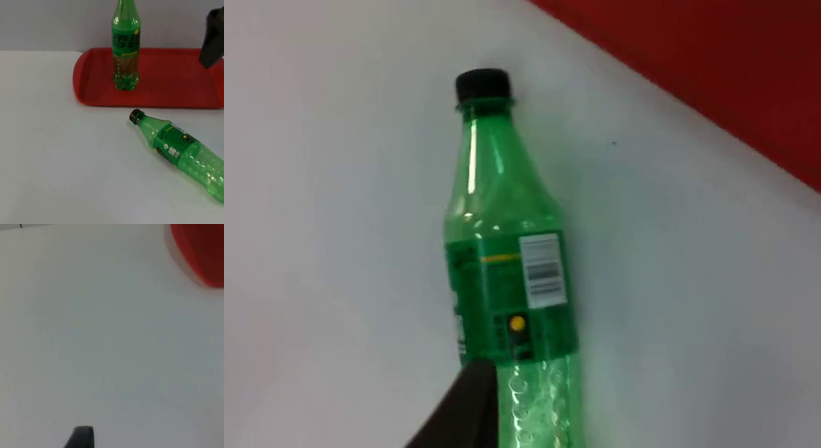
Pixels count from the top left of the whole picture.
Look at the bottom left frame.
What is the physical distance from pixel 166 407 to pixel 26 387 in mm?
185

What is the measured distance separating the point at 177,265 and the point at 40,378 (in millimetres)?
316

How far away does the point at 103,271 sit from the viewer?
63.8cm

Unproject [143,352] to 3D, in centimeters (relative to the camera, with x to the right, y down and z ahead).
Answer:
(4.4, 2.4, 51.0)

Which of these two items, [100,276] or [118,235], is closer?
[100,276]

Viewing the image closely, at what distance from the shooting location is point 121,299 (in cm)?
58.7

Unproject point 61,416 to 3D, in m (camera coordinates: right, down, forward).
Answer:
(-0.063, 0.100, 0.446)

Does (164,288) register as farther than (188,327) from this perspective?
Yes

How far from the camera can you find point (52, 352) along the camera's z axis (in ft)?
1.695

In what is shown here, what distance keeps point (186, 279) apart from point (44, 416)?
331mm

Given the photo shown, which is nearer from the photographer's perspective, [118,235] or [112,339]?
[112,339]

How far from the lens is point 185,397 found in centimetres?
45.8

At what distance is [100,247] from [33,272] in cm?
13.4

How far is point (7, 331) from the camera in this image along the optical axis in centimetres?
55.1

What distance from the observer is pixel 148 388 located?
1.540ft

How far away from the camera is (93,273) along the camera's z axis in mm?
636

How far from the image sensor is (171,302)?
57.7cm
